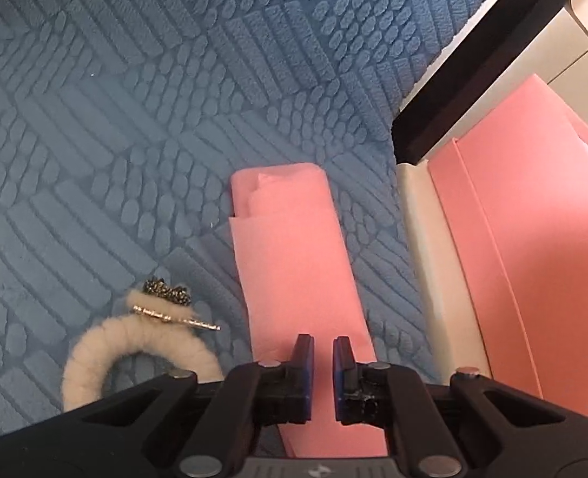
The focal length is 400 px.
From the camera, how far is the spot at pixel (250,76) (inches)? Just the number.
9.3
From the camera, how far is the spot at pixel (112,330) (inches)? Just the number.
5.2
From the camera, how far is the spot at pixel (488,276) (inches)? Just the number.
10.0
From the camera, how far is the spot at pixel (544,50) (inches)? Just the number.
21.2
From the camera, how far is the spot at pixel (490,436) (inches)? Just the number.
2.5
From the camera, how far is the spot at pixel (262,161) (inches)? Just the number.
9.0
